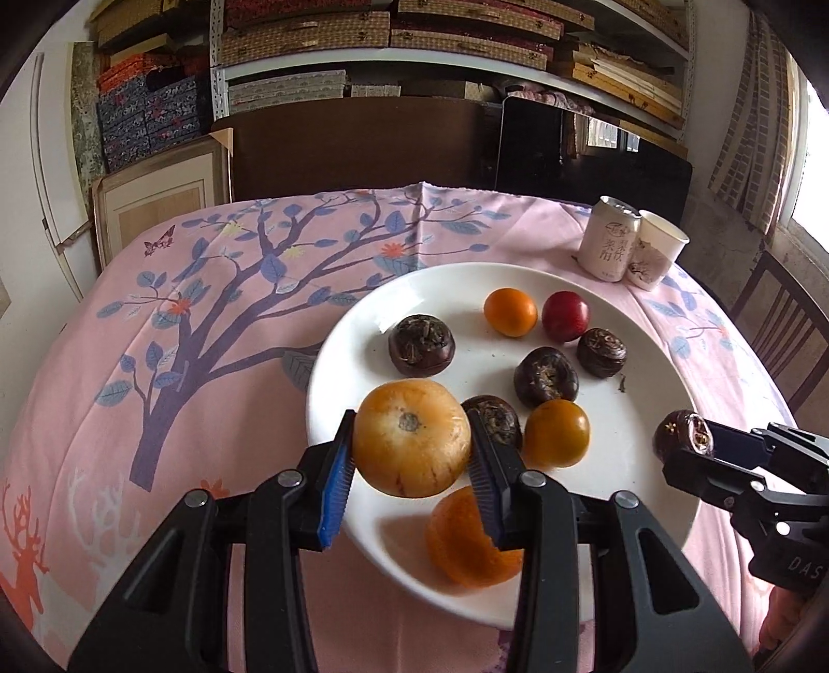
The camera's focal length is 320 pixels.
(1) To grasp the pale yellow-brown round fruit near (413, 435), what opening width is needed? In centimeters, please. Just the number.
Solution: 3.8
(2) What's the depth of the pale yellow-brown round fruit near (413, 435) in this frame? In centimeters, please. Just the number.
Solution: 9.4
(3) How far away does the white oval plate sit from the point where this was shot? In centimeters, please. Just the number.
Solution: 12.7
